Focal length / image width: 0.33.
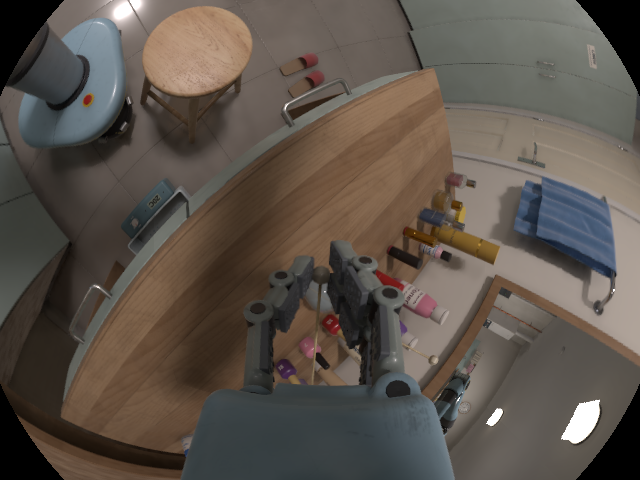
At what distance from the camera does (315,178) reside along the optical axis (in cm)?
25.2

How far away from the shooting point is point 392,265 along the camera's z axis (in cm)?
43.4

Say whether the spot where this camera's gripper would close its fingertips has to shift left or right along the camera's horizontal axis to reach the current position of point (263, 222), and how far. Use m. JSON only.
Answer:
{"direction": "left", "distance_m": 0.065}

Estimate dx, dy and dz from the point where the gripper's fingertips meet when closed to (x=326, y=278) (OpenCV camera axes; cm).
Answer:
(0.4, 0.4, 0.0)

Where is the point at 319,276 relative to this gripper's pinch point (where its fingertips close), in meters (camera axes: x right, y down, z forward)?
(-0.001, 0.002, -0.002)

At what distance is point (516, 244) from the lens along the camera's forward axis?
1.433ft

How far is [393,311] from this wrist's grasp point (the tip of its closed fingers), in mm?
68

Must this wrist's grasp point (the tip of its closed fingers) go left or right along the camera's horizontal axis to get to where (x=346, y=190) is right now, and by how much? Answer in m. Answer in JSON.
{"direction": "right", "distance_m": 0.036}

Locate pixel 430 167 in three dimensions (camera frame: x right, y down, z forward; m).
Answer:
(0.244, -0.160, 0.405)

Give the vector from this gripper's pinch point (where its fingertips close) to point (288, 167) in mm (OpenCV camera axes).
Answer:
(-36, -104, 82)

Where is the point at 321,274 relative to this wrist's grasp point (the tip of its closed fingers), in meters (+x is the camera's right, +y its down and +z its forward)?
(0.000, 0.001, -0.002)

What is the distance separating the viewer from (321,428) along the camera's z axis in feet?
0.118

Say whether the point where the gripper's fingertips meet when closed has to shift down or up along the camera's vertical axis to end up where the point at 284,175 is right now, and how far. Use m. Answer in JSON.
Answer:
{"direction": "up", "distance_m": 0.095}

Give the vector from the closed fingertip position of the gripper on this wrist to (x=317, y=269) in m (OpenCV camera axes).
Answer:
(-0.003, -0.003, 0.000)

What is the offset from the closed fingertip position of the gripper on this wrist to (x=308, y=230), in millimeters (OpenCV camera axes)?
(-16, -35, 129)

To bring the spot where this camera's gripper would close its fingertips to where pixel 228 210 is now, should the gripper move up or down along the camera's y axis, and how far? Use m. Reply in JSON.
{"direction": "up", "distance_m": 0.053}

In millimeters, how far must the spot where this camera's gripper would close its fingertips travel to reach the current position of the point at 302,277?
23
